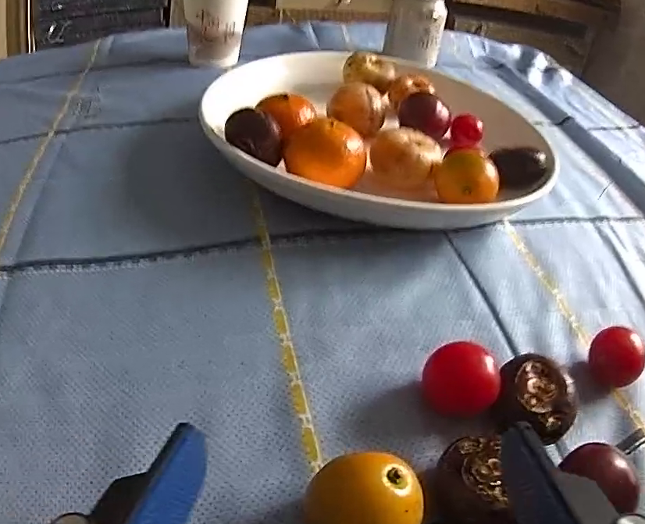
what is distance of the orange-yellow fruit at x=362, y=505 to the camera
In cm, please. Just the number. 12.5
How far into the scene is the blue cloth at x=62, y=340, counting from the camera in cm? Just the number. 19.5
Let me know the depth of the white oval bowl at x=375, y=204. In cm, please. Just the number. 23.7
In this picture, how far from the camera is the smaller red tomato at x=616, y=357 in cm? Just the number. 19.5
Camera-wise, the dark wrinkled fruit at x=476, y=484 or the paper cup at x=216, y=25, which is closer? dark wrinkled fruit
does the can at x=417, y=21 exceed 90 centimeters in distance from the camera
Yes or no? no
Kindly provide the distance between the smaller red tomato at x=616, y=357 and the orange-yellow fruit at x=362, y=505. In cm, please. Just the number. 14.9
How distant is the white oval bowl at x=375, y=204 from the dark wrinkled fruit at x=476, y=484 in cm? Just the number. 14.2
